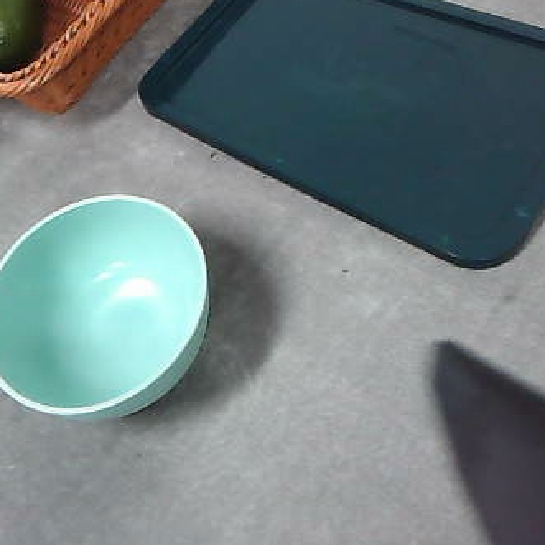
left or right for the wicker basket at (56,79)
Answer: That's left.
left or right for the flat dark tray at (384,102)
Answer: That's right.
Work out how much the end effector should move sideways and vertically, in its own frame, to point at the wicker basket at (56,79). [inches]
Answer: It's 3.4 in left and 1.6 in down in the gripper's frame.
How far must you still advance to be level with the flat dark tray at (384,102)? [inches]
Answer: 13.3 in from the fingertips.
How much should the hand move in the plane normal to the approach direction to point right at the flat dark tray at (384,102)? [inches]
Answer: You'd move 4.8 in right and 1.7 in down.
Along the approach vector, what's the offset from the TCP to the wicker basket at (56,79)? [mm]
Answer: About 385 mm.
